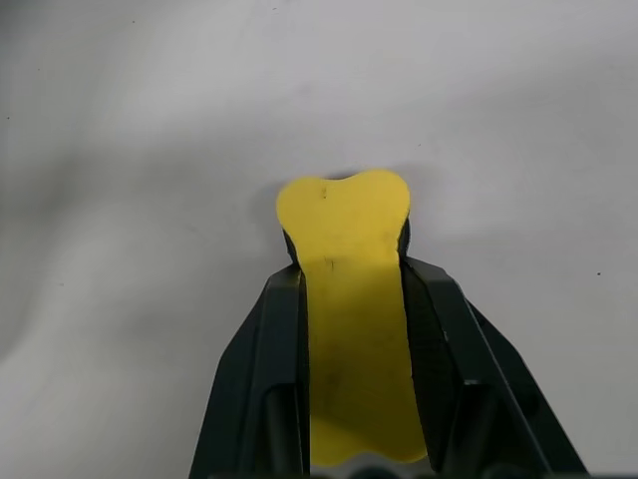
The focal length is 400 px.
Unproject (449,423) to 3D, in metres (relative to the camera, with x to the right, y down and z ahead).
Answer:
(0.023, 0.031, 0.066)

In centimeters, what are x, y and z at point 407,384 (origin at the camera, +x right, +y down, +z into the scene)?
(2.0, 3.1, 8.4)

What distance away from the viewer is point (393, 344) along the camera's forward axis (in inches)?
3.41

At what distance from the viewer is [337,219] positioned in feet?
0.309

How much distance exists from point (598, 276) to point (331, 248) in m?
0.071

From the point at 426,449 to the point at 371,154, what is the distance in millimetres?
78

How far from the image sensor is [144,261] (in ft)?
0.371

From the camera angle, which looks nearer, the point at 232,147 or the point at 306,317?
the point at 306,317

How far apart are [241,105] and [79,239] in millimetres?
65

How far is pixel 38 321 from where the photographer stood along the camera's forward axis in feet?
0.365

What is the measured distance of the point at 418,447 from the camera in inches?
3.17

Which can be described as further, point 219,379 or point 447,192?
point 447,192

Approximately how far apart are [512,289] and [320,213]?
5.5cm

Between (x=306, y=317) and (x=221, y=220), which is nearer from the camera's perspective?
(x=306, y=317)

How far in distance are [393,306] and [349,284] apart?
0.011 m

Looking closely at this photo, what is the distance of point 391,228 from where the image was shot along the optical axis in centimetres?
9.4

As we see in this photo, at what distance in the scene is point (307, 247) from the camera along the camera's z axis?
93 mm

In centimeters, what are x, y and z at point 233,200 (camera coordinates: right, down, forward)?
(-2.4, -1.2, 11.7)

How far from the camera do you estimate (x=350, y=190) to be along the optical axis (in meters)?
0.097

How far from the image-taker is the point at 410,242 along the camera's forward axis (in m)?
0.110

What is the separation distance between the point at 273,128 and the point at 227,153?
0.053 feet
